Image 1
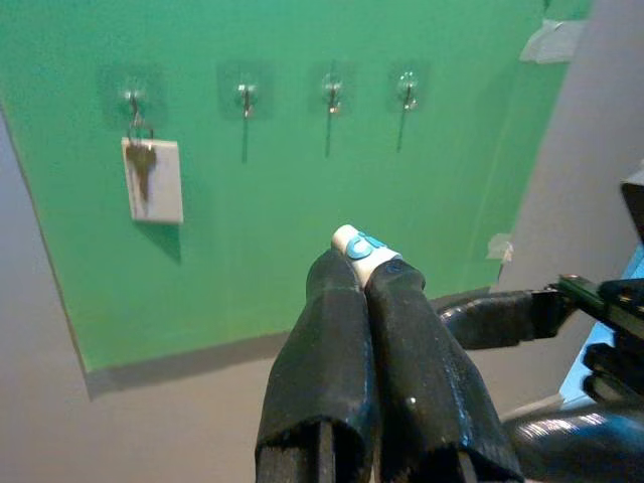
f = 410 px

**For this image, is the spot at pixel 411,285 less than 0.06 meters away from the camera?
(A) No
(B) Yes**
A

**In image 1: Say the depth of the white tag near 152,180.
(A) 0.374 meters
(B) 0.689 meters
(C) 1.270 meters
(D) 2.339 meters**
A

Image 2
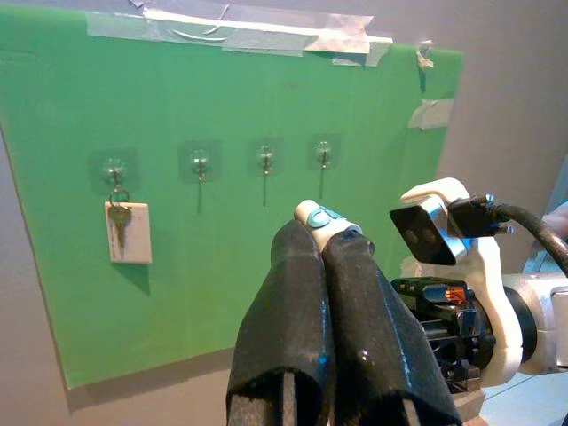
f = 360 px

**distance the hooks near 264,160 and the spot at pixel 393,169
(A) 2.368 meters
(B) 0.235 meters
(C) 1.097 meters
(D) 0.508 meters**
B

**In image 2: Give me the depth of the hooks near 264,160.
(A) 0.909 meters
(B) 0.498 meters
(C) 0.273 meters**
B

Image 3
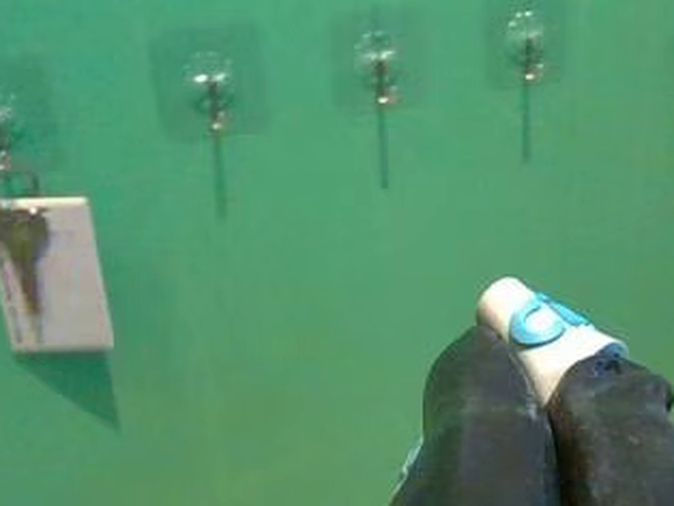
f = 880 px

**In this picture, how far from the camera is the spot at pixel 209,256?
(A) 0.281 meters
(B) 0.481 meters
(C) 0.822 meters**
B

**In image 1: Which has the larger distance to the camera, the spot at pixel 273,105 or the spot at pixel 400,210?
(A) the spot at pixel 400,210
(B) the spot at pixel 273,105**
A

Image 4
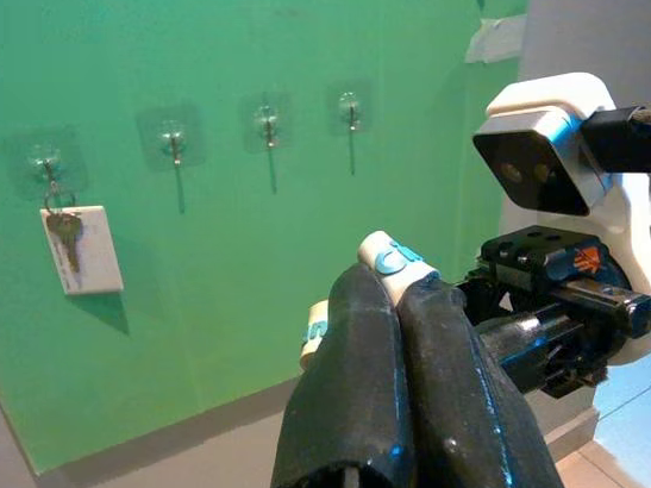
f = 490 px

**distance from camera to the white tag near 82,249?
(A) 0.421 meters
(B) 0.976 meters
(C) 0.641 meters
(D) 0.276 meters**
A

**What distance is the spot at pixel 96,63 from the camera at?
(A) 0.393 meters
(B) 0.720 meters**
A

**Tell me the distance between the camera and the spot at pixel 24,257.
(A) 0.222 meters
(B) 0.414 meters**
B

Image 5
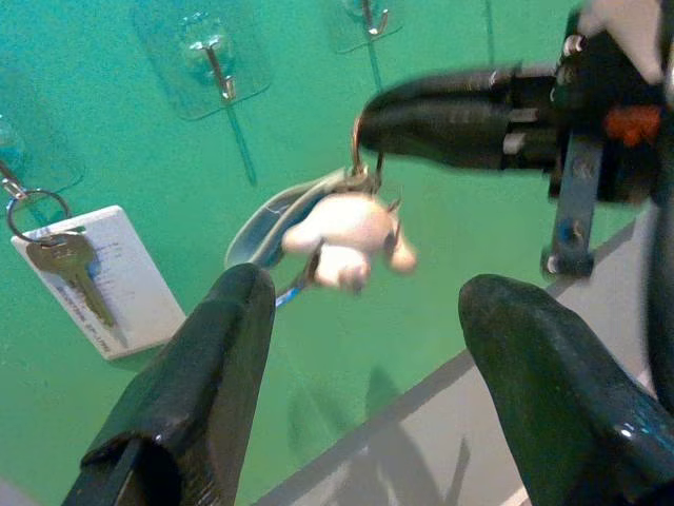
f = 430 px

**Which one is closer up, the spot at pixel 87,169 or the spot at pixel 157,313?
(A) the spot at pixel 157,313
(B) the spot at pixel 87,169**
B

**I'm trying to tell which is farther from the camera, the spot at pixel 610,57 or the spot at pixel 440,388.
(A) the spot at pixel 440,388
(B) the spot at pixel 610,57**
A

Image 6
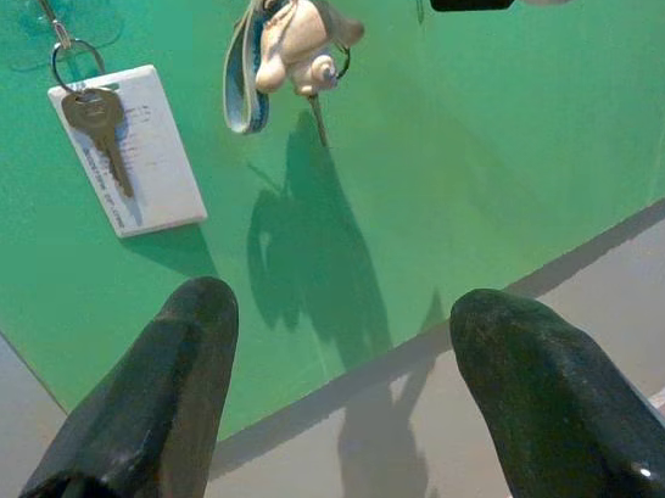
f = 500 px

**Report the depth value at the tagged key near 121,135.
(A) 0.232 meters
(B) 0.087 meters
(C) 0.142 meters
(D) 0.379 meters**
A

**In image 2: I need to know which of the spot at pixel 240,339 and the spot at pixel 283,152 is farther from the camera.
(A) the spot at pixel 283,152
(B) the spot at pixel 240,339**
A

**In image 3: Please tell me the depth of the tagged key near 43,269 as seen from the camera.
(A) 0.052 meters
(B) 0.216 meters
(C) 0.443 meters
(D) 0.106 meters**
C

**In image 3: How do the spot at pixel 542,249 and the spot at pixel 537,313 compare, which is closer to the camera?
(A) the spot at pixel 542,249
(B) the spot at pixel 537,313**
B

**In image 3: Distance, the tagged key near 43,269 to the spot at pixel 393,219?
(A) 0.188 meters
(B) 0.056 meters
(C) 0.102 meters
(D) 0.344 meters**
A

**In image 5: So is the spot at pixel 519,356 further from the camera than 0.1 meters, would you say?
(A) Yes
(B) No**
B

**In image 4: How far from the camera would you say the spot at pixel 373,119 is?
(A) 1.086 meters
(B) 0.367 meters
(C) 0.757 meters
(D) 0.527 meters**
D

